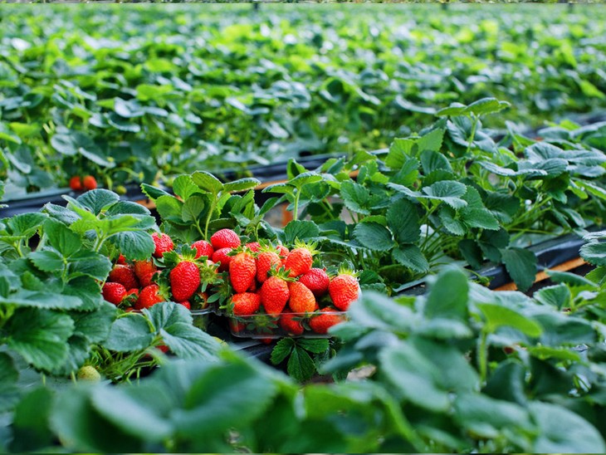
Let me know the length of the strawberry with green calyx at 183,272. Measure in centimetres.
=> 5.5 cm
Between the green strawberry leaf at 40,336 and the strawberry with green calyx at 183,272, what's closest to the camera?
=> the green strawberry leaf
Am I right that the strawberry with green calyx at 183,272 is wider than 4.9 cm? Write 1 for yes and 0 for no.
=> 0
Estimate the camera's range to the plastic container of strawberries at 282,327. Measure in centimetres.
=> 105.5 cm
Verify: width of the green strawberry leaf at 40,336 > 3.4 cm? Write 1 for yes and 0 for no.
=> 1
